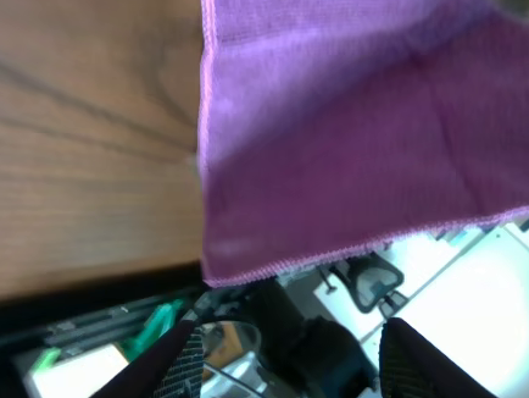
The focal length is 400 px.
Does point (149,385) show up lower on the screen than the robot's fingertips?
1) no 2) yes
2)
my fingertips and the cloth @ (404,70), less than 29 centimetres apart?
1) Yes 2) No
1)
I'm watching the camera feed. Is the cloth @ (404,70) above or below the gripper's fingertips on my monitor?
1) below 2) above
2)
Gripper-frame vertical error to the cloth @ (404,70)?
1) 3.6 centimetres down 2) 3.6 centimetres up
2)
